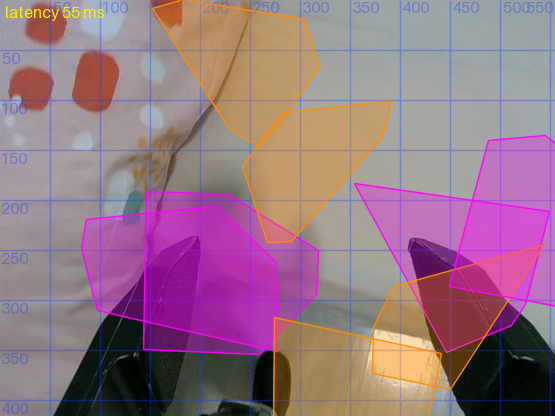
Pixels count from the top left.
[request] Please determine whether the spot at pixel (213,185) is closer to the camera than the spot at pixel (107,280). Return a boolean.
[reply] False
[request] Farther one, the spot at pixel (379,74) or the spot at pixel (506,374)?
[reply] Given the spot at pixel (379,74) and the spot at pixel (506,374), the farther one from the lens is the spot at pixel (379,74).
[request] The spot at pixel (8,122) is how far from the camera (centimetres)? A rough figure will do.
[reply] The depth of the spot at pixel (8,122) is 22 cm.
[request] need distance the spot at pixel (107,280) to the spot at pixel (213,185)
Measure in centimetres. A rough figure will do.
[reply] The direct distance between the spot at pixel (107,280) and the spot at pixel (213,185) works out to 12 cm.
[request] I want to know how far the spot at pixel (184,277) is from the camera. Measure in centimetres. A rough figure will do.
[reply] The distance from the camera to the spot at pixel (184,277) is 9 cm.
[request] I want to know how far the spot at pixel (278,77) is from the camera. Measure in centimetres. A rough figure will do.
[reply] The camera sees the spot at pixel (278,77) at a depth of 33 cm.
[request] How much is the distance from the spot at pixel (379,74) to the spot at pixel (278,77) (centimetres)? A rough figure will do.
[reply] Taking depth into account, the spot at pixel (379,74) and the spot at pixel (278,77) are 9 cm apart.
